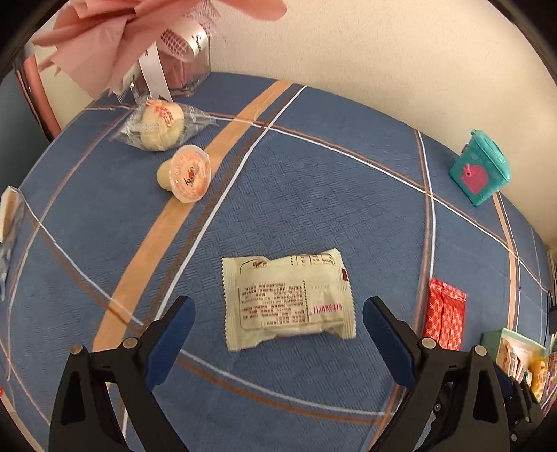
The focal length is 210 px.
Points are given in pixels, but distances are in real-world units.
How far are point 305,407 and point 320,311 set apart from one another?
2.85 inches

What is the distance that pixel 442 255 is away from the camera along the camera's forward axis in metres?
0.17

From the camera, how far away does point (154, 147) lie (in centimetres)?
17.7

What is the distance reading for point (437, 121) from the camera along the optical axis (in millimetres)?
261

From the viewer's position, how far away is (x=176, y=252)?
15.0cm

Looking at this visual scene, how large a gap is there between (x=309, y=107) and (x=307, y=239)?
192mm

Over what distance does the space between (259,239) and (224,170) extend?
7.7 centimetres

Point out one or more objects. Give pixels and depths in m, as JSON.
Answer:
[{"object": "blue checked tablecloth", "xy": [313, 194], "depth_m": 0.181}]

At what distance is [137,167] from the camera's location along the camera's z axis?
18.1 cm

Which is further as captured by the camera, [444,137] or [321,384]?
[444,137]

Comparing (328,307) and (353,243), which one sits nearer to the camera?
(328,307)

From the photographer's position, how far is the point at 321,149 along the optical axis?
0.21 metres

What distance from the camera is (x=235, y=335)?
126mm

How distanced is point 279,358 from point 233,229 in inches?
3.94

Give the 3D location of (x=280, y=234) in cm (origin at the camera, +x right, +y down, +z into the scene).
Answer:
(0.2, -0.4, 16.3)

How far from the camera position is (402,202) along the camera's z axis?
0.616 ft

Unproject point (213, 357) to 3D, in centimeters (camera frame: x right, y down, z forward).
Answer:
(-4.3, 7.9, 12.3)
